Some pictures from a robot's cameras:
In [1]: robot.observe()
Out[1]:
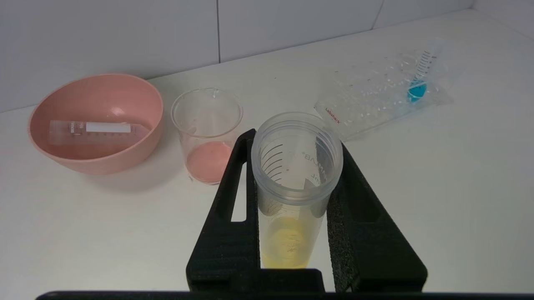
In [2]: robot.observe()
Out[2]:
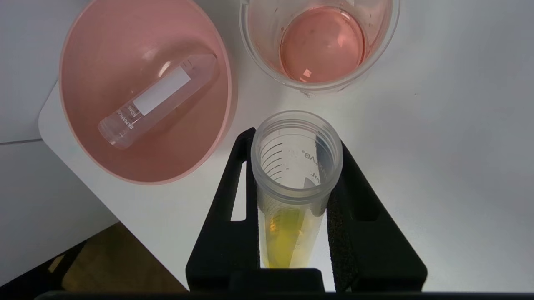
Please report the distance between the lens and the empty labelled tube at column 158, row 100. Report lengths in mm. 225
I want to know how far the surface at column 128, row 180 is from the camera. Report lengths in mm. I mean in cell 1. 366
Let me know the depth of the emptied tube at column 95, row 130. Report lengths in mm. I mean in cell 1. 334
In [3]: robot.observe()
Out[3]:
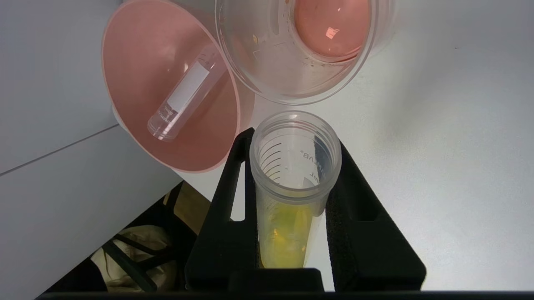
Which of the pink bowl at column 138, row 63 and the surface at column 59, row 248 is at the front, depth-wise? pink bowl at column 138, row 63
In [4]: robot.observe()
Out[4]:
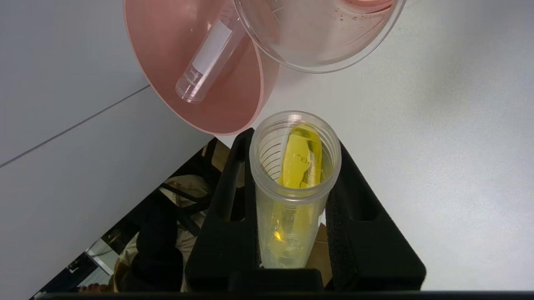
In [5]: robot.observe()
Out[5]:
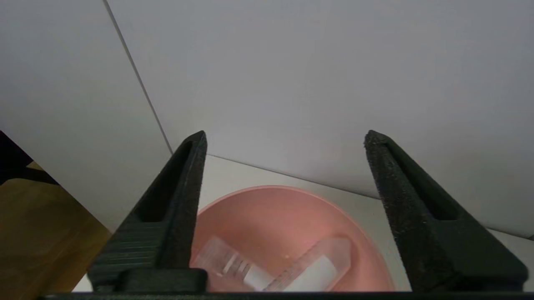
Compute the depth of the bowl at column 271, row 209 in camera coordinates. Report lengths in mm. 227
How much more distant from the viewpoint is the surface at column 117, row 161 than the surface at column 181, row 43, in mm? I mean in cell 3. 219
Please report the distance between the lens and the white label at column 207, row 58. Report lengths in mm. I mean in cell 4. 241
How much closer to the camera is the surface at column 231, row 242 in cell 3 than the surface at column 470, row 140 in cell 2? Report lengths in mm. 150
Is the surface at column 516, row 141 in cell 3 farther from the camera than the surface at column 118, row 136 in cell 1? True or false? false
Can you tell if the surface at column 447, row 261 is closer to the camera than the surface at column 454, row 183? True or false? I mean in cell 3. false
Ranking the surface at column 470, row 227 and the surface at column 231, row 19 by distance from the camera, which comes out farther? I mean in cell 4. surface at column 470, row 227
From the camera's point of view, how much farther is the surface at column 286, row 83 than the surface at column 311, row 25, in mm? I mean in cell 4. 51
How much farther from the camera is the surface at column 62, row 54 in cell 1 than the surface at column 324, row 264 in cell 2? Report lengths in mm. 111
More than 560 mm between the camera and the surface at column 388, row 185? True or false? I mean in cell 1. false
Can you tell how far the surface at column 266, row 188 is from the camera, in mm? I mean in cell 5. 216
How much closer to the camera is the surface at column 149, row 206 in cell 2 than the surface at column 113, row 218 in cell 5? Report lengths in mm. 401
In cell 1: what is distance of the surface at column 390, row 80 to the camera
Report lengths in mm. 537
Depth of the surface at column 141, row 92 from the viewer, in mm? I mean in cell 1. 370
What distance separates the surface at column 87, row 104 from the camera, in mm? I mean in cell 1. 373
